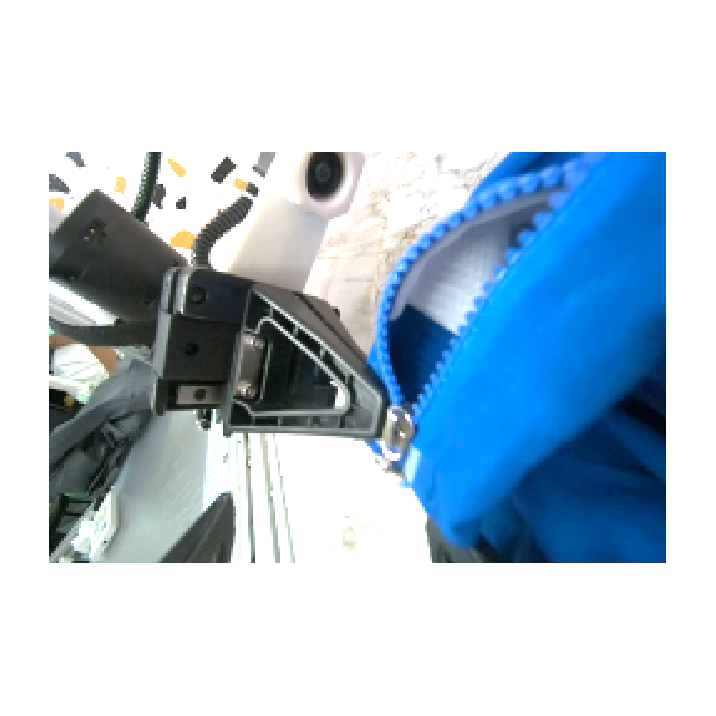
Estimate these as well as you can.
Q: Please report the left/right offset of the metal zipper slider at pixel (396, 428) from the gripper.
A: It comes to 0.021 m right.
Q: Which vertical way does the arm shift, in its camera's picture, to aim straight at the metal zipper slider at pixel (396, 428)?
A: Up, in the camera frame.
